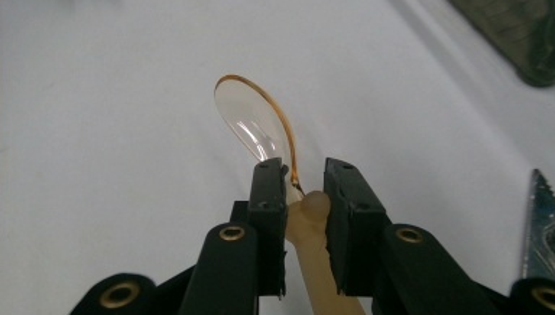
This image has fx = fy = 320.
Question: Tell me the distance between the camera and the spot at <162, 168>.
Answer: 14.9 cm.

Question: Which one is farther, camera-wise: the spot at <255, 32> or the spot at <54, 307>?
Answer: The spot at <255, 32>.

Question: Who's farther from the camera here, the spot at <314, 244> or the spot at <317, 87>?
Answer: The spot at <317, 87>.

Question: How far back from the lens is the spot at <294, 68>?
Answer: 17.1 cm.

